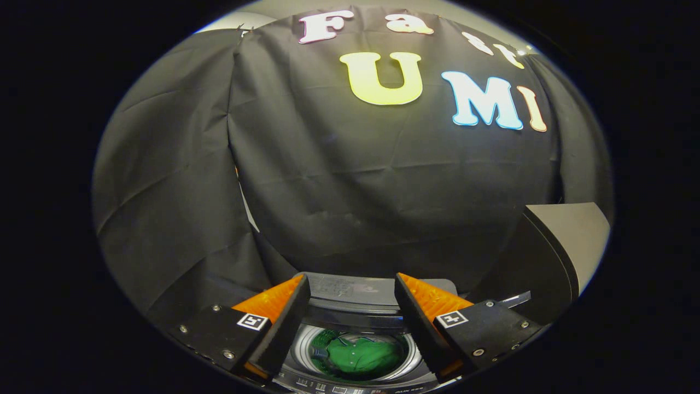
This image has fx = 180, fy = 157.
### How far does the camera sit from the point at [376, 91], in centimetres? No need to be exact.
about 55 cm

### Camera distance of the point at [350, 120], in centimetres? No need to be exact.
about 58 cm

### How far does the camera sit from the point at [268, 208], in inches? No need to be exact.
about 24 in

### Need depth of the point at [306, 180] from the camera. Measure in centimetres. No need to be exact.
about 63 cm

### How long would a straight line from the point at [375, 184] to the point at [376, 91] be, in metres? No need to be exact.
about 0.42 m

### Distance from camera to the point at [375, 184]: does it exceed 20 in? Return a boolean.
true

